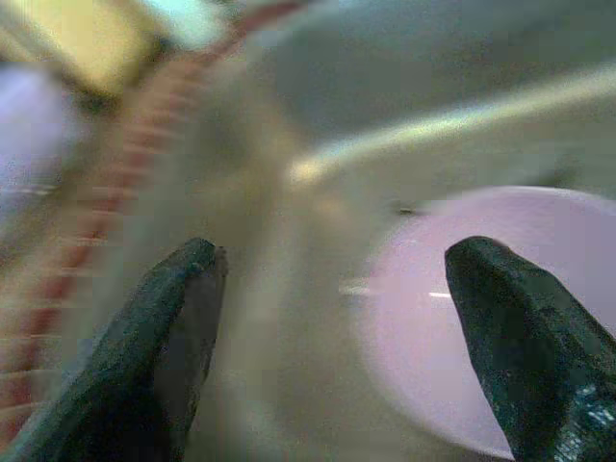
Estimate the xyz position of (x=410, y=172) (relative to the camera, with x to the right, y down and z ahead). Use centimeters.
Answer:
(9.3, -4.9, 35.4)

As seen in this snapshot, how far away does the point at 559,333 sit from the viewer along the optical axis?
0.062m

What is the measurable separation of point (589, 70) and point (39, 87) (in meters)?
0.385

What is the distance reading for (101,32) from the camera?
0.316 m

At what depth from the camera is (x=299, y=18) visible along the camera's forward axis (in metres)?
0.302

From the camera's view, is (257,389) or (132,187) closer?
(132,187)

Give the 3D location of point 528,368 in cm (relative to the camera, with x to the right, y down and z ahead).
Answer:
(3.8, 2.5, 6.7)

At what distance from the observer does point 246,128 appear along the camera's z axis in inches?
13.35

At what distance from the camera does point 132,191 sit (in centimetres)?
24.8

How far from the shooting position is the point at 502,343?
75mm

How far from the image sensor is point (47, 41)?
281 mm

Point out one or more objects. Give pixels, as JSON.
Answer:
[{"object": "pink dish", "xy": [419, 322]}]

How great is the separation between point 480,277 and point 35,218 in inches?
10.00

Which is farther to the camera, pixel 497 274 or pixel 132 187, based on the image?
pixel 132 187

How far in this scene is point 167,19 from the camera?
0.311 metres

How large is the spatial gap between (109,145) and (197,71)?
0.312 feet

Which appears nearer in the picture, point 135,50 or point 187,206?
point 187,206

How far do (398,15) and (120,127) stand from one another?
0.741 feet
